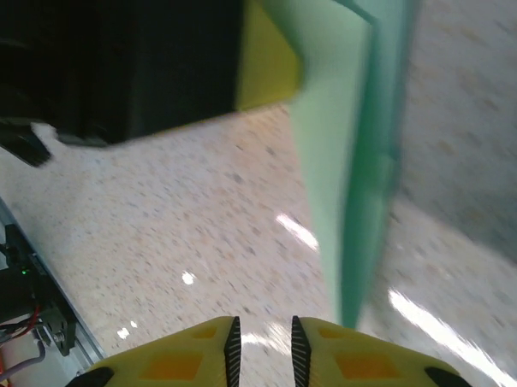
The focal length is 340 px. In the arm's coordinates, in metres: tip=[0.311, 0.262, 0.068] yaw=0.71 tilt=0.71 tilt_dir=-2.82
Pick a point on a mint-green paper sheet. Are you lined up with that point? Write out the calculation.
Mint-green paper sheet: pixel (352, 46)
Where the gripper would land, going straight down: (357, 266)
Offset right in the picture ≈ -0.005 m
Offset up in the picture ≈ 0.086 m
Picture right, in the arm's axes = (cos(yaw), sin(yaw)) = (cos(0.71), sin(0.71)) = (0.758, 0.652)
Picture up, in the arm's axes = (-sin(yaw), cos(yaw)) = (-0.652, 0.758)
Move = offset right × picture right + offset up × picture up = -0.005 × (0.758, 0.652) + 0.086 × (-0.652, 0.758) = (-0.060, 0.062) m
Target = tip + move = (0.311, 0.262) + (-0.060, 0.062) = (0.251, 0.324) m
Length of the move = √((-0.060)² + 0.062²) = 0.086 m
Lined up (within 0.02 m)? 0.086 ≥ 0.02, so no
